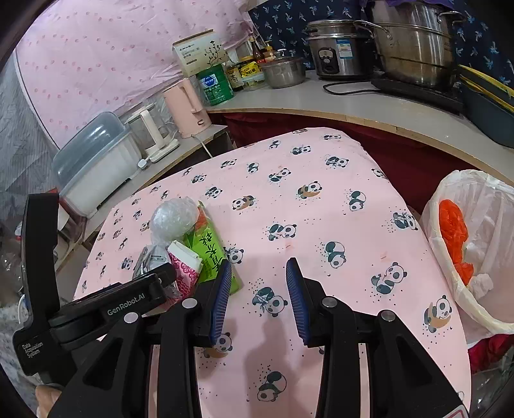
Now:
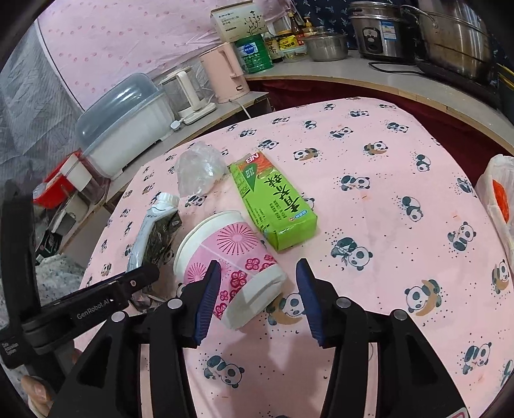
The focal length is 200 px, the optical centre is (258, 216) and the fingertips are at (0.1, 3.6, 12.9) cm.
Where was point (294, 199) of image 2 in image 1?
[219, 259]
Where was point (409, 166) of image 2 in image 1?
[341, 207]
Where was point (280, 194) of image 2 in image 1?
[210, 253]
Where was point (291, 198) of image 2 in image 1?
[217, 257]
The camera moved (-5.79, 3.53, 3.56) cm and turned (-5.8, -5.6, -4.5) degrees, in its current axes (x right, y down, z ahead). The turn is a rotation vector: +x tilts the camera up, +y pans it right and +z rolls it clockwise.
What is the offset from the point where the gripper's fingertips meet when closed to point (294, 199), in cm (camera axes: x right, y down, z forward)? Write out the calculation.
In image 1: (219, 259)
Lens distortion: small
With the camera's turn undone = (219, 259) rotated by (5.8, 5.6, 4.5) degrees = (237, 235)
Shift in x = 237 − 294 = -57 px
Pixels from centre = 237 − 258 = -21 px
Depth = (focal length × move right − pixels from centre × move ahead) ÷ shift = (200 × (-5.79) − (-21) × 3.56) ÷ (-57) = (-1158 − (-74.76)) ÷ (-57) = -1083.24 ÷ (-57) = 19.0 cm
Right of the camera = (x − centre x) × depth ÷ focal length = (294 − 258) × 19.0 ÷ 200 = 3.4 cm
Down from the camera = (y − centre y) × depth ÷ focal length = (199 − 216) × 19.0 ÷ 200 = -1.6 cm
Offset = (right, down, depth) − fingertips = (3.4, -1.6, 19.0) − (0.1, 3.6, 12.9) = (3.3, -5.2, 6.1) cm
Would closing now pinch that exact spot? no
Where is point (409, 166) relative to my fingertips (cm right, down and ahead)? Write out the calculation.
In image 1: (341, 207)
Lens distortion: too large to triangulate
Depth ≈ 18.7 cm
Right of the camera ≈ 18.6 cm
Down from the camera ≈ -6.1 cm
Offset = (right, down, depth) − fingertips = (18.6, -6.1, 18.7) − (0.1, 3.6, 12.9) = (18.5, -9.7, 5.8) cm
Would closing now pinch that exact spot? no
